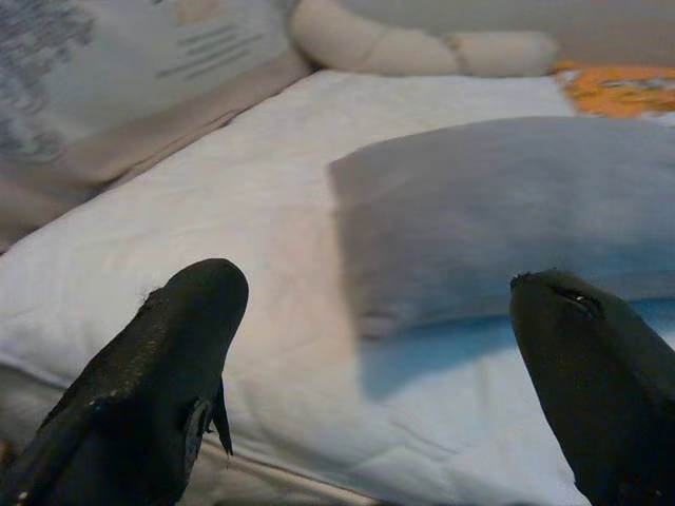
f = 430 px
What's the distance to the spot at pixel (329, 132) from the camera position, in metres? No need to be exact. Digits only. 0.85
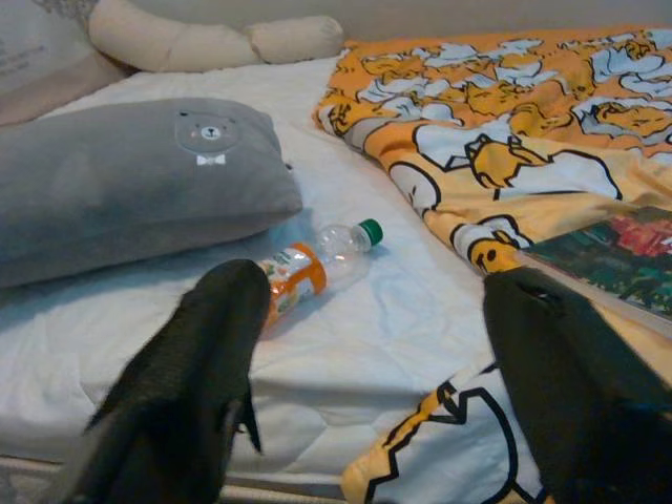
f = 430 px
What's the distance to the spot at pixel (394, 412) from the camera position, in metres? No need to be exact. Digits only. 0.34
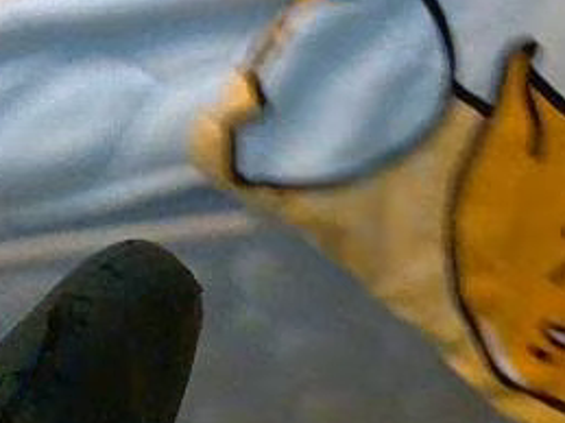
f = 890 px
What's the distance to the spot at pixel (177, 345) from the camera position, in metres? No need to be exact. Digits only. 0.10
